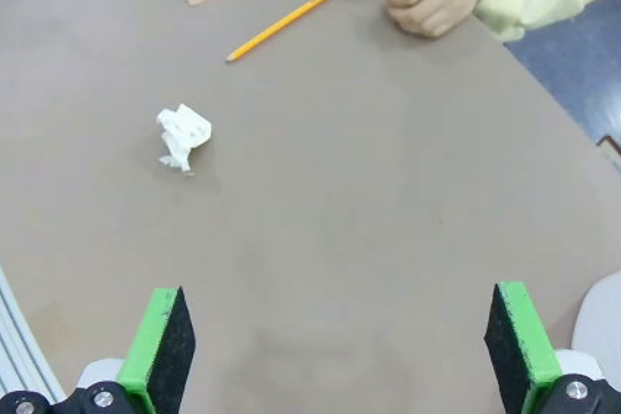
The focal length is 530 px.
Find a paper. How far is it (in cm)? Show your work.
Position in the image: (188, 129)
Endpoints: (162, 161), (193, 111)
Span in the image = sqrt((193 - 162)^2 + (161 - 111)^2) = 59 px
Actual span ≈ 5.8 cm
Distance = focal length * actual span / span in the image = 530 * 5.8 / 59 = 52.1 cm
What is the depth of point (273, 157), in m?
0.52
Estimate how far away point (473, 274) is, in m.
0.49
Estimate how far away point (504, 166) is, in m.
0.54
